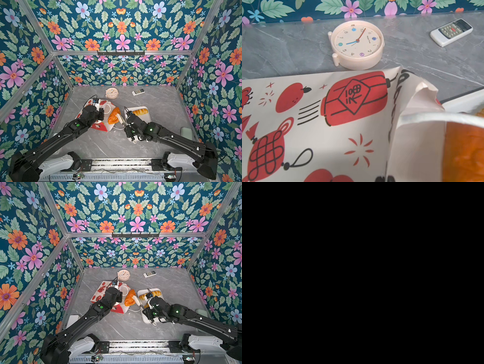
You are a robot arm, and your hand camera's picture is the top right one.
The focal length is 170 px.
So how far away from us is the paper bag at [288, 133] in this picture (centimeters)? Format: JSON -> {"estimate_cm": 18.0}
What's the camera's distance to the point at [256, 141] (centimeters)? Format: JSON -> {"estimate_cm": 20.0}
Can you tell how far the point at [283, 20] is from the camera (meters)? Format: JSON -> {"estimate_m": 0.507}
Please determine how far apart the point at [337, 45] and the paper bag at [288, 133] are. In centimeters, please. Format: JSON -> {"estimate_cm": 25.3}
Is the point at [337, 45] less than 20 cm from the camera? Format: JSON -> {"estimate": false}
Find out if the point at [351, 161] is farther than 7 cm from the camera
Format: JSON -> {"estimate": true}
